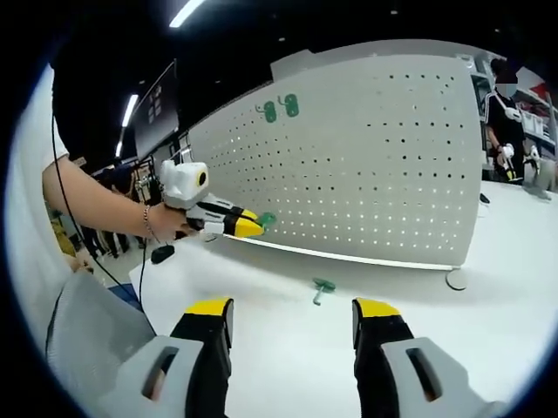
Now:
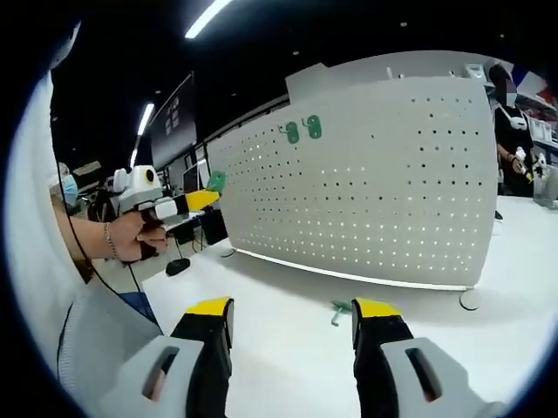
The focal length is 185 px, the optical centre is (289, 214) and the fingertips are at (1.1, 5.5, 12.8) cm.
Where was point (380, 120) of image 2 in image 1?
[358, 97]
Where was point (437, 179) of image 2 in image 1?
[417, 155]
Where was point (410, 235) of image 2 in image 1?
[391, 211]
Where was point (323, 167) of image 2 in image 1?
[300, 145]
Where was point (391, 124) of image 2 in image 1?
[368, 100]
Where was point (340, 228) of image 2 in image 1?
[319, 206]
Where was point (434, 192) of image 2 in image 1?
[415, 167]
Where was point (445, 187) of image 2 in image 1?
[426, 163]
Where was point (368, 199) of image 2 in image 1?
[346, 175]
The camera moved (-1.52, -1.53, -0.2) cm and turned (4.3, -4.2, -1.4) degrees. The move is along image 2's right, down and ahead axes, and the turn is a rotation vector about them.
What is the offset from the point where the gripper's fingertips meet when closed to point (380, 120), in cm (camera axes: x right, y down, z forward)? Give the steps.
Same point in image 1: (358, 97)
Lens distortion: too large to triangulate
Estimated depth ~ 23.9 cm
Right of the camera ~ 14.3 cm
Down from the camera ~ -14.8 cm
From the fingertips = (right, down, depth) - fingertips = (14.3, -14.8, 23.9) - (1.1, 5.5, 12.8) = (13.2, -20.3, 11.1) cm
Would closing now pinch that exact spot? no
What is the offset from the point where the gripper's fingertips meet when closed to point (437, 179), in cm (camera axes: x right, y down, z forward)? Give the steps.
Same point in image 1: (417, 155)
Lens distortion: too large to triangulate
Estimated depth ~ 21.3 cm
Right of the camera ~ 22.6 cm
Down from the camera ~ -5.3 cm
From the fingertips = (right, down, depth) - fingertips = (22.6, -5.3, 21.3) - (1.1, 5.5, 12.8) = (21.5, -10.8, 8.5) cm
Would closing now pinch that exact spot? no
